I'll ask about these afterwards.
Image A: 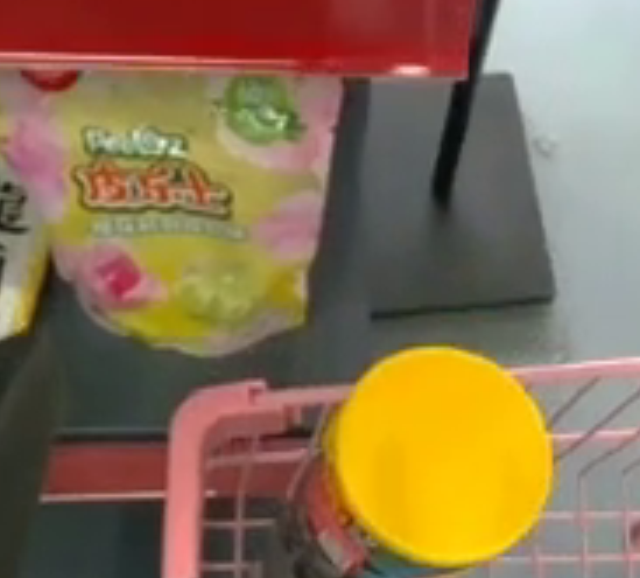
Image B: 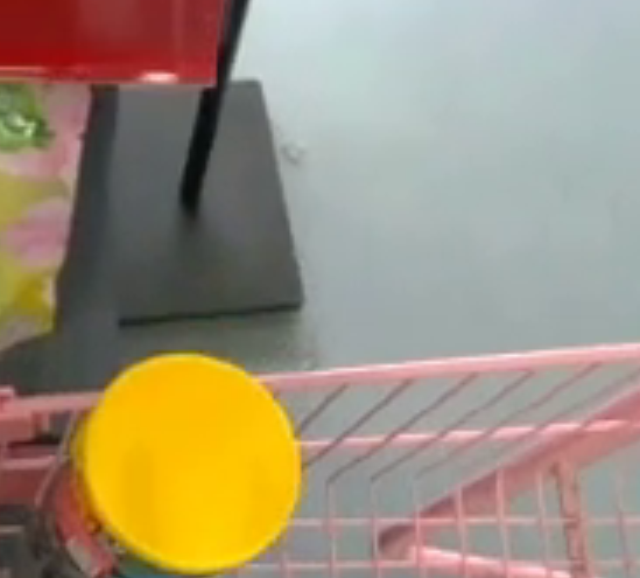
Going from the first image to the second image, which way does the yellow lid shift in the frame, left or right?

Left.

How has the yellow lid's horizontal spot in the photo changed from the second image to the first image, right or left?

Right.

